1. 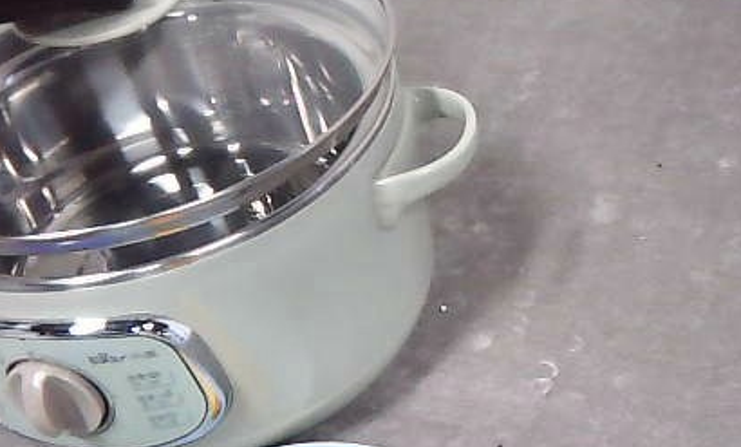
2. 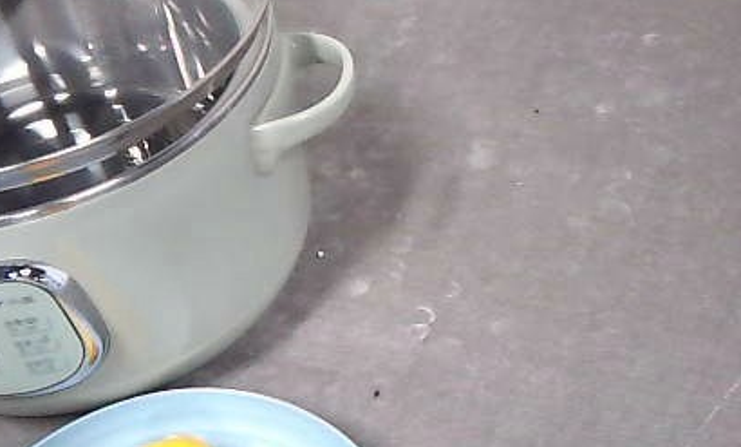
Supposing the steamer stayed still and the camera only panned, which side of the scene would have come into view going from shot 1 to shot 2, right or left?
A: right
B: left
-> A: right
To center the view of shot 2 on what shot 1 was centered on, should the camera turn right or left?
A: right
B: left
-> B: left
